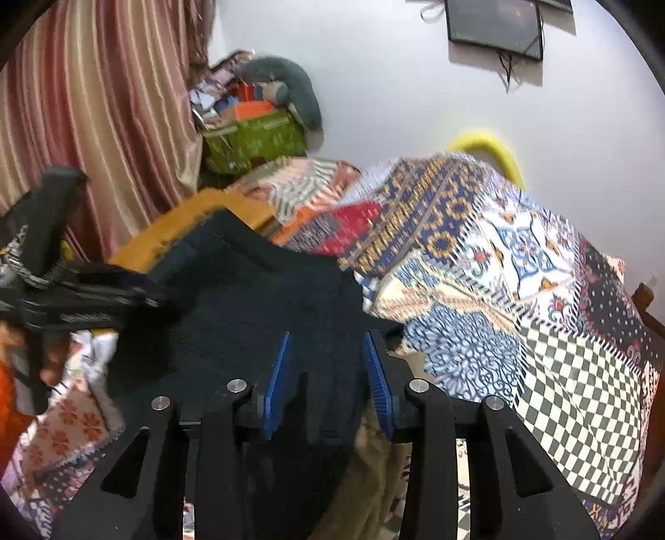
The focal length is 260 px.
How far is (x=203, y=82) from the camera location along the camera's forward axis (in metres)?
1.187

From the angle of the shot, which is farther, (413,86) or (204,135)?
(204,135)

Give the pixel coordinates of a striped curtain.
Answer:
(104, 104)

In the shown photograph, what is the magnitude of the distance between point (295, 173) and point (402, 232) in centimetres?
55.9

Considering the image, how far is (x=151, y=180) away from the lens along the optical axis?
1154 millimetres

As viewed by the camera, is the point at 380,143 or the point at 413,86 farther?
the point at 380,143

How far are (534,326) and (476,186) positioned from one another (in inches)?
10.94

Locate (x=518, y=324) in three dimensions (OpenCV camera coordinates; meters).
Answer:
(0.191, 0.047, 0.197)

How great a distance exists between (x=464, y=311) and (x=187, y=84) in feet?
6.098

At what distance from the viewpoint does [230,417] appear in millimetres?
61

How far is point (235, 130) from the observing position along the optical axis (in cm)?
111.6

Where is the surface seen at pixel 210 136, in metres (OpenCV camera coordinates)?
(-0.671, -0.816, 1.227)

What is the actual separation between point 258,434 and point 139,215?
1557 millimetres

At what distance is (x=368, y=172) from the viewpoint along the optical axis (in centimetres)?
54.2

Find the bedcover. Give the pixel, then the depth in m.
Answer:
(520, 270), 0.288 m

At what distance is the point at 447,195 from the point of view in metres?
0.378

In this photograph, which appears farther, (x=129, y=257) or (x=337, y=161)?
(x=337, y=161)

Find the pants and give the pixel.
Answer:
(249,299)

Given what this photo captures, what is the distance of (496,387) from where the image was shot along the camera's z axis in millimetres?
161

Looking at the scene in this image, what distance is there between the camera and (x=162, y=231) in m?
0.580
